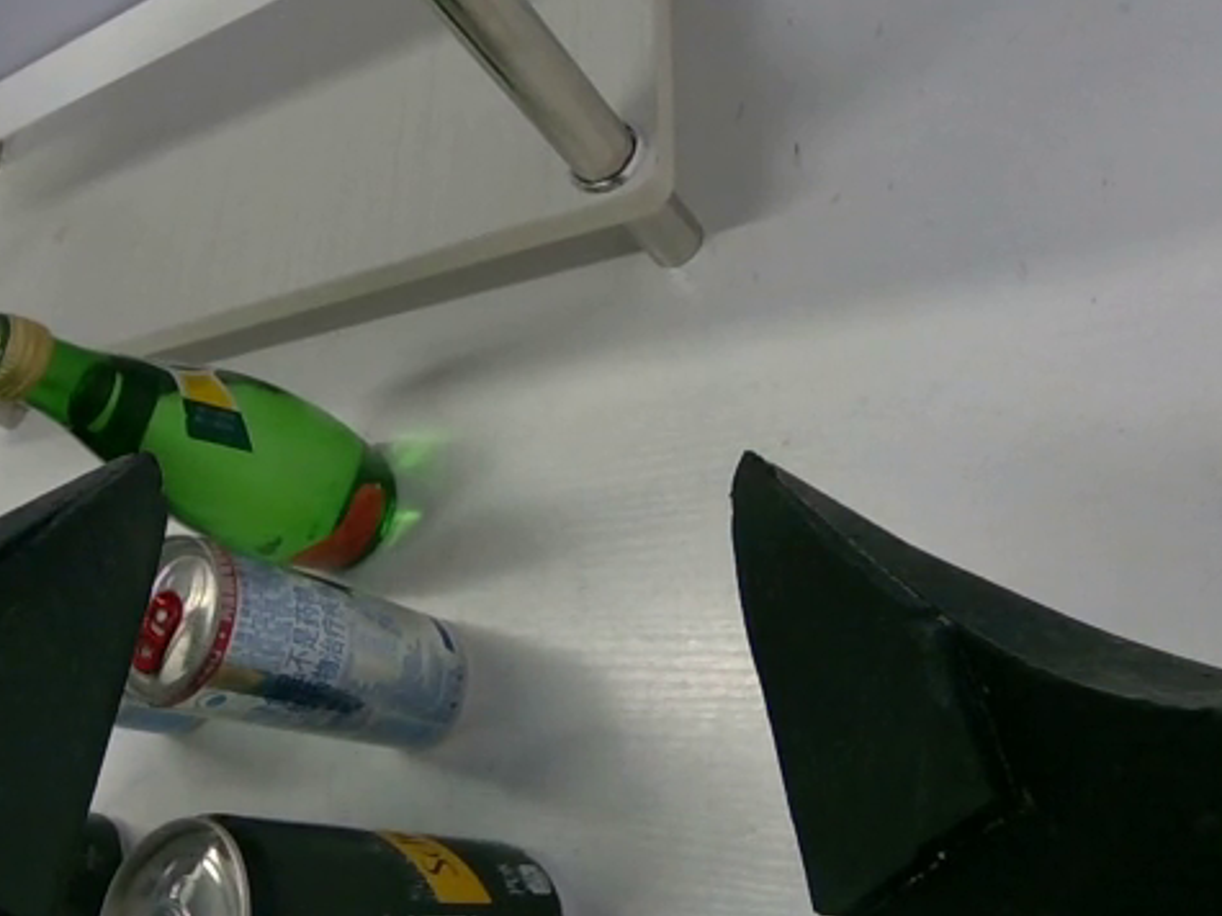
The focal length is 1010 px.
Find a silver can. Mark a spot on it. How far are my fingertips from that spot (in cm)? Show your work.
Where the fingertips would meet: pixel (442, 481), depth ≈ 14.9 cm
Silver can: pixel (248, 641), depth ≈ 30.6 cm
Forward = object depth − fingertip depth = 30.6 − 14.9 = 15.7 cm
Right of the fingertips ≈ -6.5 cm
Down from the fingertips ≈ 6.9 cm
Straight-line distance = √(forward² + right² + down²) = √(15.7² + (-6.5)² + 6.9²) = 18.3 cm
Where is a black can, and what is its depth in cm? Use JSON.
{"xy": [227, 894], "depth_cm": 23.7}
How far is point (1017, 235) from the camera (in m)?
0.345
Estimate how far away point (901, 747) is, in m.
0.083
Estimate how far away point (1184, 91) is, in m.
0.333
